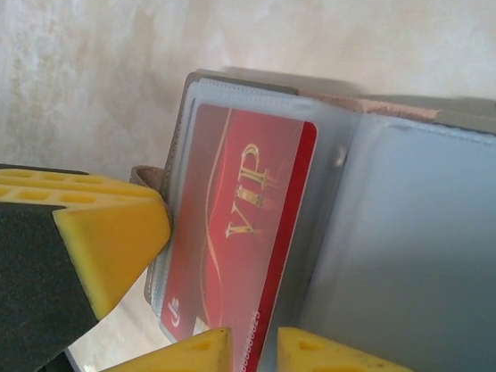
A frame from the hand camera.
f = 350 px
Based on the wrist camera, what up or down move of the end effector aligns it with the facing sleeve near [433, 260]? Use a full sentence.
In the wrist camera image, the vertical offset of the facing sleeve near [433, 260] from the gripper's pointing line is 28mm up.
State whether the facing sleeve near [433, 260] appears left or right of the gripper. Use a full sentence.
To reach the facing sleeve near [433, 260], the hand has to go right.
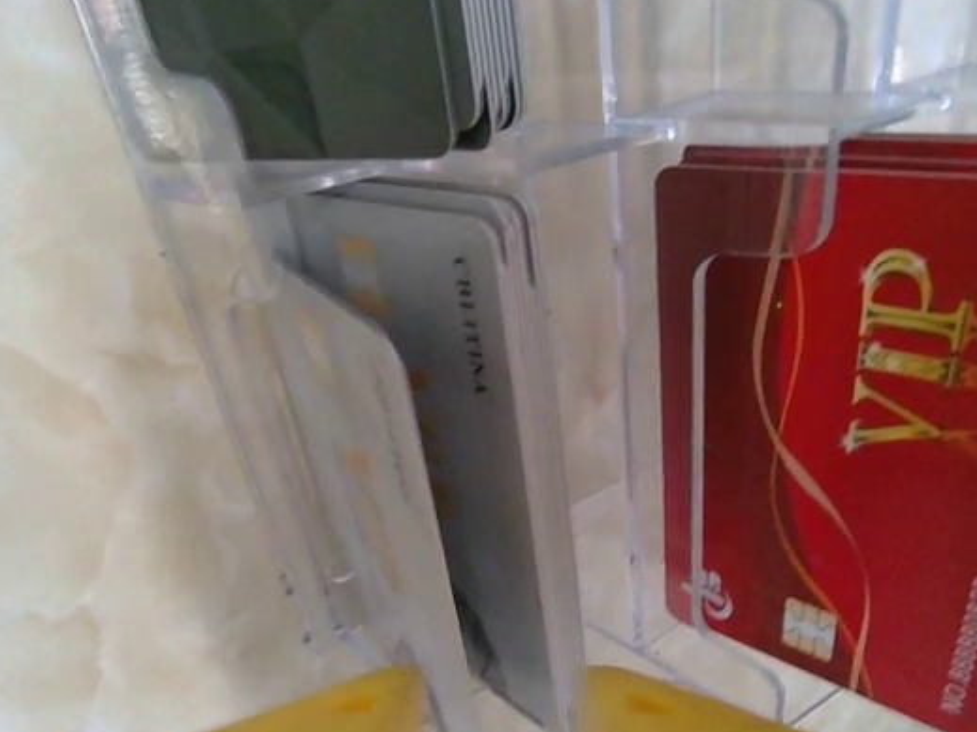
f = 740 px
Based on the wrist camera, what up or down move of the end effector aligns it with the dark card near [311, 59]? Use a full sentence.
In the wrist camera image, the vertical offset of the dark card near [311, 59] from the gripper's pointing line is 73mm up.
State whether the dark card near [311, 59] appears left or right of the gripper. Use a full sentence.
To reach the dark card near [311, 59], the hand has to go left.
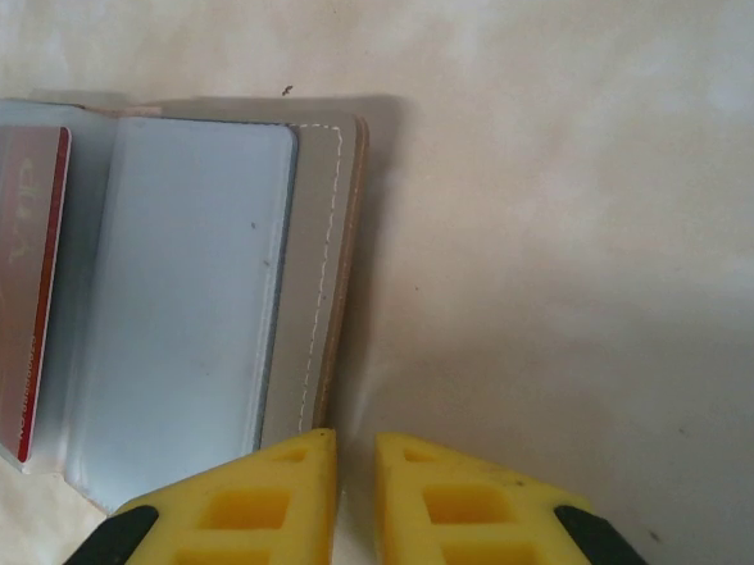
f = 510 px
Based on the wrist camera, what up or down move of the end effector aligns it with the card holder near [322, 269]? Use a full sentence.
In the wrist camera image, the vertical offset of the card holder near [322, 269] from the gripper's pointing line is 33mm up.
